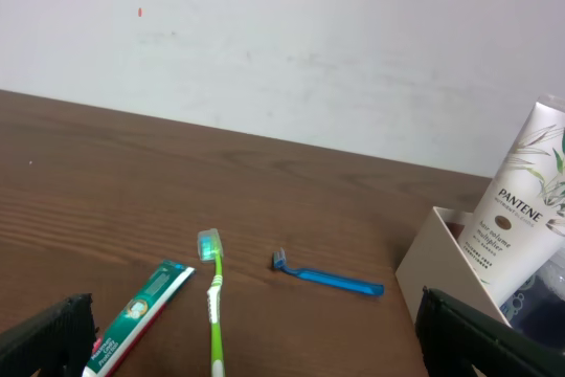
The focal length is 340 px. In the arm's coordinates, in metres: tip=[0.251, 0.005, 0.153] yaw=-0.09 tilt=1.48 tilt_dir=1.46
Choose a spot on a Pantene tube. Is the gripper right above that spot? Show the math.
Pantene tube: pixel (524, 211)
Going straight down, the gripper lands: below the picture
Error right in the picture ≈ 0.195 m
Error up in the picture ≈ 0.123 m
Picture right, in the arm's axes = (cos(yaw), sin(yaw)) = (cos(-0.09), sin(-0.09)) = (0.996, -0.090)
Picture up, in the arm's axes = (-sin(yaw), cos(yaw)) = (0.090, 0.996)
Move = error right · picture right + error up · picture up = 0.195 · (0.996, -0.090) + 0.123 · (0.090, 0.996) = (0.205, 0.105) m
Goal = tip + move = (0.251, 0.005) + (0.205, 0.105) = (0.456, 0.110) m
Length of the move = √(0.205² + 0.105²) = 0.230 m
Lined up (within 0.02 m)? 0.230 ≥ 0.02, so no
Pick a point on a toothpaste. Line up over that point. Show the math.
Toothpaste: pixel (137, 318)
Going straight down, the gripper lands: below the picture
Error right in the picture ≈ -0.053 m
Error up in the picture ≈ 0.101 m
Picture right, in the arm's axes = (cos(yaw), sin(yaw)) = (cos(-0.09), sin(-0.09)) = (0.996, -0.090)
Picture up, in the arm's axes = (-sin(yaw), cos(yaw)) = (0.090, 0.996)
Move = error right · picture right + error up · picture up = -0.053 · (0.996, -0.090) + 0.101 · (0.090, 0.996) = (-0.044, 0.105) m
Goal = tip + move = (0.251, 0.005) + (-0.044, 0.105) = (0.207, 0.110) m
Length of the move = √((-0.044)² + 0.105²) = 0.114 m
Lined up already (within 0.02 m)? 0.114 ≥ 0.02, so no
